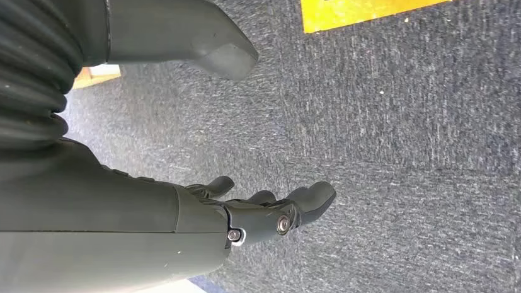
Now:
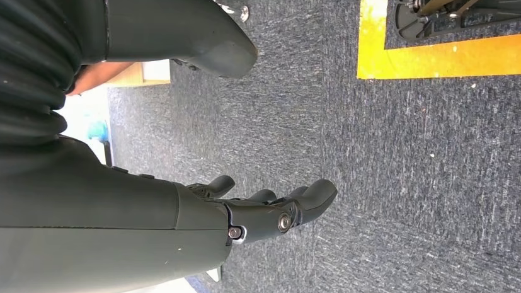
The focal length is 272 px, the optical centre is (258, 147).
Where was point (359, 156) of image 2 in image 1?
[318, 108]
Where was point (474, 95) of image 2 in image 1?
[408, 29]
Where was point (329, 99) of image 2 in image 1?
[282, 59]
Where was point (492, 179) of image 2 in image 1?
[433, 103]
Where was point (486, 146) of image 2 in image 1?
[425, 74]
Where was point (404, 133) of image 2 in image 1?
[355, 77]
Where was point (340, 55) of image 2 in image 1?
[285, 13]
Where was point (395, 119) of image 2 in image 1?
[345, 65]
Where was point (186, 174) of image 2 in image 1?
[156, 166]
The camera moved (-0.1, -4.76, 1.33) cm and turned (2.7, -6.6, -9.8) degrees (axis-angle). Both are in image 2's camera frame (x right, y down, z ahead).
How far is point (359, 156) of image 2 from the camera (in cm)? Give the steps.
Match in image 1: (318, 108)
Lens distortion: small
Corrected for the turn = (318, 108) rotated by (-2.7, 6.6, 9.8) degrees = (356, 134)
Parallax in y = 134 - 156 = -22 px
Pixels from centre = 134 - 147 = -13 px
Depth = (focal length * move down - pixels from centre * move ahead) / parallax = (272 * (-4.76) - (-13) * 1.33) / (-22) = (-1294.72 - (-17.29)) / (-22) = -1277.43 / (-22) = 58.1 cm
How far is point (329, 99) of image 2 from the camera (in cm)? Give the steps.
Match in image 1: (282, 59)
Lens distortion: small
Corrected for the turn = (282, 59) rotated by (-2.7, 6.6, 9.8) degrees = (327, 79)
Parallax in y = 79 - 99 = -20 px
Pixels from centre = 79 - 147 = -68 px
Depth = (focal length * move down - pixels from centre * move ahead) / parallax = (272 * (-4.76) - (-68) * 1.33) / (-20) = (-1294.72 - (-90.44)) / (-20) = -1204.28 / (-20) = 60.2 cm
